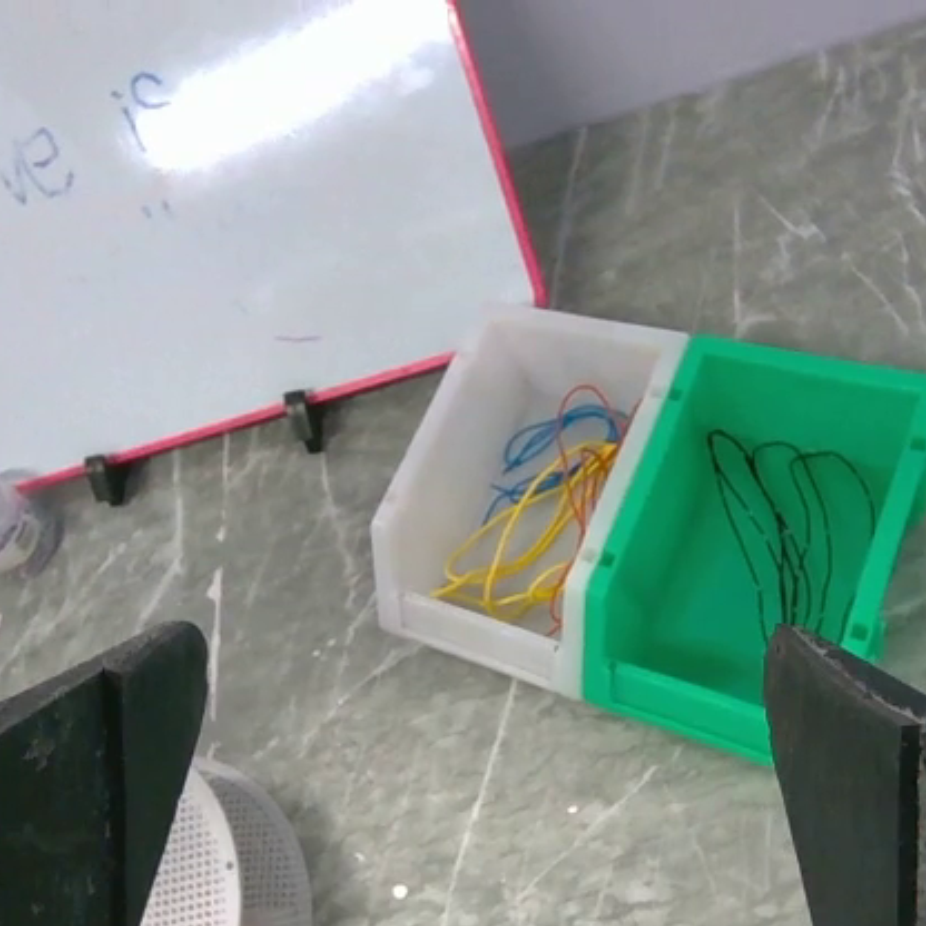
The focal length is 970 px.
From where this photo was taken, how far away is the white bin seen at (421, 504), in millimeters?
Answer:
506 millimetres.
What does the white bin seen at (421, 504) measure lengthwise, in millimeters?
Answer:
184 millimetres.
